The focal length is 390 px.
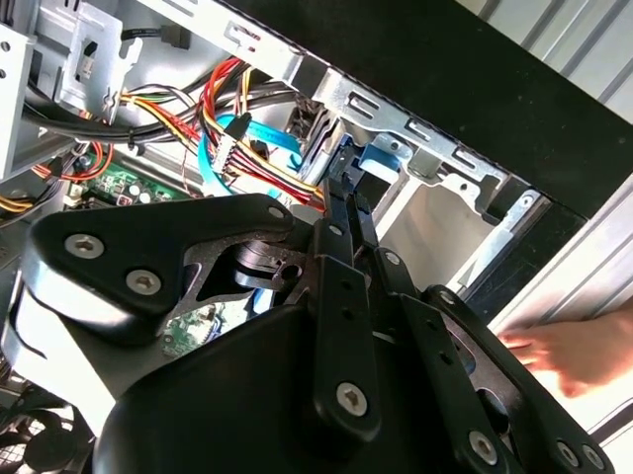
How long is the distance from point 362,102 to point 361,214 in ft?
0.133

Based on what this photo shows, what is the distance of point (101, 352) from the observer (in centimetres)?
6.8

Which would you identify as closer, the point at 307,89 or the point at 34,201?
the point at 307,89

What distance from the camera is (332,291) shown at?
8.9 cm

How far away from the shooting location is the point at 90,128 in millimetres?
237

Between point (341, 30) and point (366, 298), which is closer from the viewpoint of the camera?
point (366, 298)

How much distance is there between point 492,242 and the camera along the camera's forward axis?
169mm

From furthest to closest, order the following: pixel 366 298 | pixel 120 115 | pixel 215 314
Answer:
pixel 215 314, pixel 120 115, pixel 366 298

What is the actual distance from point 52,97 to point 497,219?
310mm

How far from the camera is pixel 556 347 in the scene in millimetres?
389

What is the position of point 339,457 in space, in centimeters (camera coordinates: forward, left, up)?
(6.2, -0.4, -3.5)

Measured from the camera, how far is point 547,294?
39.2 cm

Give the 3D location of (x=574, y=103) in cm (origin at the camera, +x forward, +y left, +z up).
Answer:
(13.5, -9.1, 4.6)

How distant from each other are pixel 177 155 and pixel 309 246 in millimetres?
239

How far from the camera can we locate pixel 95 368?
65 millimetres

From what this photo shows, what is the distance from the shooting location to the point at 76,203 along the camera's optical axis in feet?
0.998

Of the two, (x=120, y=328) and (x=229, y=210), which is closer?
(x=120, y=328)

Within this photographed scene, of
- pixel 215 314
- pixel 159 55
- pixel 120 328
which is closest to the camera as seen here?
pixel 120 328

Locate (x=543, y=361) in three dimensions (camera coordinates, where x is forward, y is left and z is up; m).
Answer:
(0.381, -0.224, -0.125)

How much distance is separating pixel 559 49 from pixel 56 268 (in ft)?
1.140

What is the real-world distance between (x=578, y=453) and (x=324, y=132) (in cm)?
17.2

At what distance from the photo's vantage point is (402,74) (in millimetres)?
130

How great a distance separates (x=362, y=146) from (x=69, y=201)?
0.820ft
